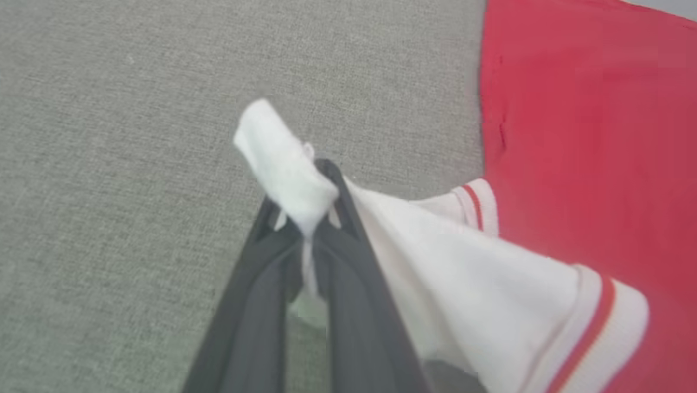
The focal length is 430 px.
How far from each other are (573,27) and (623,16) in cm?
6.9

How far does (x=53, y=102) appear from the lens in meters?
0.175

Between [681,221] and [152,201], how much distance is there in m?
0.234

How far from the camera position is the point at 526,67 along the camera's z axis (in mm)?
251

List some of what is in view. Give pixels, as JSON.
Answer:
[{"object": "white sleeve", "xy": [291, 178]}]

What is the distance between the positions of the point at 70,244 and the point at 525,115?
21.4 cm

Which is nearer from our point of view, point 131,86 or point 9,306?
point 9,306

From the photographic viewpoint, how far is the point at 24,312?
0.434 ft

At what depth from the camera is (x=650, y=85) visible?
0.265m

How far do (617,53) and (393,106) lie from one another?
180mm

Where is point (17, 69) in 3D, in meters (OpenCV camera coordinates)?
(-0.157, -0.059, 0.183)

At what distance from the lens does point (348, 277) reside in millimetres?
75

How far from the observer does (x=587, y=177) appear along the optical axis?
20.8 centimetres

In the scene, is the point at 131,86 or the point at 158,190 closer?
the point at 158,190

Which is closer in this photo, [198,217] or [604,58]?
[198,217]

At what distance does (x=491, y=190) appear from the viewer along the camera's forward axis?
184 mm

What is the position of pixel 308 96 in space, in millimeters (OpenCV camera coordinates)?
(-20, -50, 205)

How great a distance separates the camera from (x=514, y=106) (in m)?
0.225
